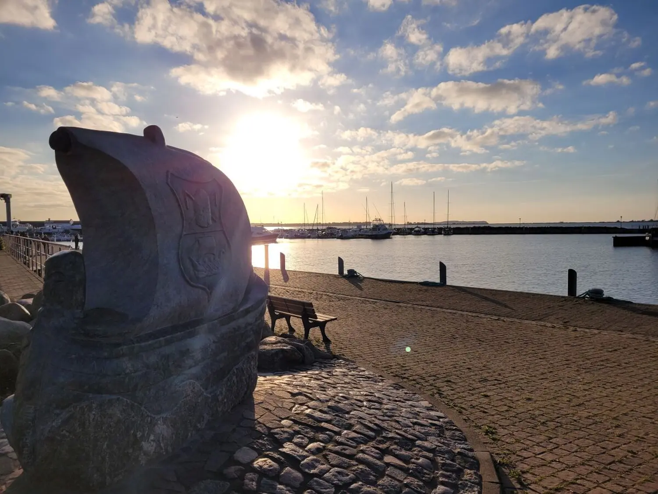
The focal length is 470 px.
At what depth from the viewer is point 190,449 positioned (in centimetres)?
388

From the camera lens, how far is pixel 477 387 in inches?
276

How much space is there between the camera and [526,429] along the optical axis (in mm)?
5523

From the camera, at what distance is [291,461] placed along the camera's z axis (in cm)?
397

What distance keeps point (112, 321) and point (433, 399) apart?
4406mm

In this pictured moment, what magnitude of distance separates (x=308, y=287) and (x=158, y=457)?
1514 centimetres

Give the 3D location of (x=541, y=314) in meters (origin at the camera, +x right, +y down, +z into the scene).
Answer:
(5.96, 1.88, 13.14)

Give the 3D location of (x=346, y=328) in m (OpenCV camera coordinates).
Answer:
(0.43, 1.97, 11.34)

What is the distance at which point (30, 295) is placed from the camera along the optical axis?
424 inches

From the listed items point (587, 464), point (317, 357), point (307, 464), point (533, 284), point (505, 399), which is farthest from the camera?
point (533, 284)

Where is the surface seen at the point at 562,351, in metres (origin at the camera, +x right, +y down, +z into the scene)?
(4.56, 2.03, 9.16)

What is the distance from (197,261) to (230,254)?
0.52 m

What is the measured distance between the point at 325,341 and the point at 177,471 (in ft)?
20.1

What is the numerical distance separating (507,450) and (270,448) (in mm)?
2641

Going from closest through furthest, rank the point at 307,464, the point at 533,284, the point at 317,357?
the point at 307,464 → the point at 317,357 → the point at 533,284

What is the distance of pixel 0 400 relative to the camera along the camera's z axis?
5.30 m

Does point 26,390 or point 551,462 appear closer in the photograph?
point 26,390

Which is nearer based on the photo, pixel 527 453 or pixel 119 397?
pixel 119 397

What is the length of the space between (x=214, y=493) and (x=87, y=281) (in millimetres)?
1923

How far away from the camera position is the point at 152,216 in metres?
3.89

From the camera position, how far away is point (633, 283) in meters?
27.7

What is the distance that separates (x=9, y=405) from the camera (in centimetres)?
370
